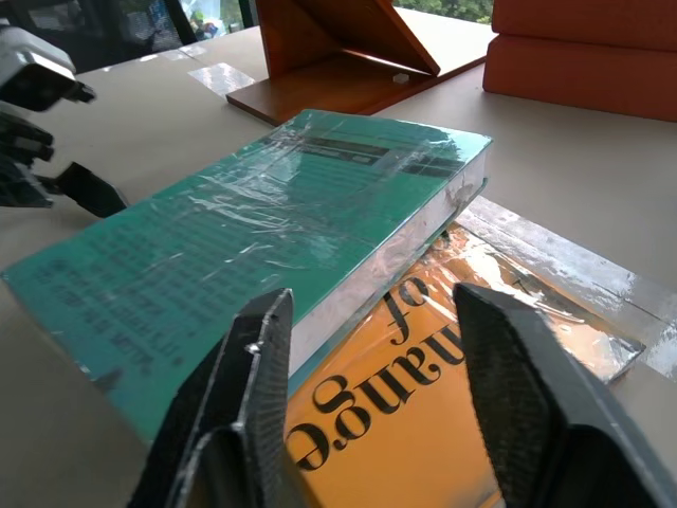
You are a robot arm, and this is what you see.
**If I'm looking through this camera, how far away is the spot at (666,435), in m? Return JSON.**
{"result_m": 0.168}

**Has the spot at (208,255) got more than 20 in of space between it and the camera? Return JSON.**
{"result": false}

